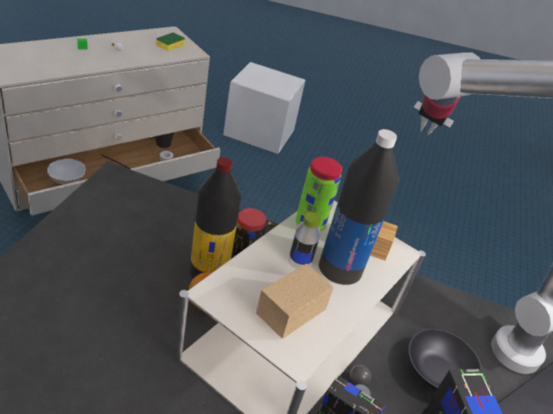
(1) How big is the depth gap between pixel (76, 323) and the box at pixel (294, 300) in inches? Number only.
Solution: 7.5
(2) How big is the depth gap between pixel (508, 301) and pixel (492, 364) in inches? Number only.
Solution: 43.2
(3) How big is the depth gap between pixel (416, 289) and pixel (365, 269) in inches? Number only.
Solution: 10.1
